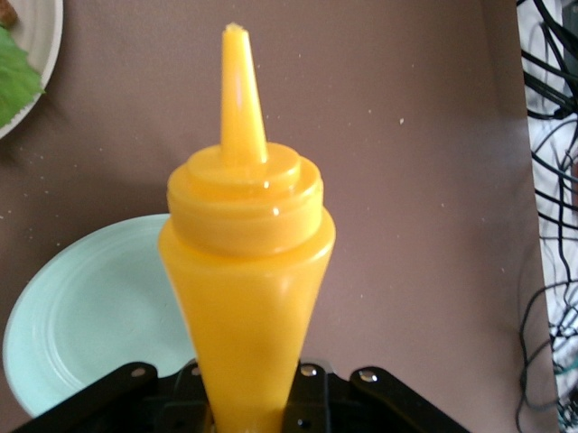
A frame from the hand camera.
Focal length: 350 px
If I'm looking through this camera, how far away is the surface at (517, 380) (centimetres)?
57.5 cm
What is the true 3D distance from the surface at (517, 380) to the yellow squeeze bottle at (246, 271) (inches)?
26.1 in
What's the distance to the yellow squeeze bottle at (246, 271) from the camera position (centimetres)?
10.2 cm
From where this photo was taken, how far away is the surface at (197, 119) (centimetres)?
24.3 cm
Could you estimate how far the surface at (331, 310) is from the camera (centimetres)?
35.3 cm
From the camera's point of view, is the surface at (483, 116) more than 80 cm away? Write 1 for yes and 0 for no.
0
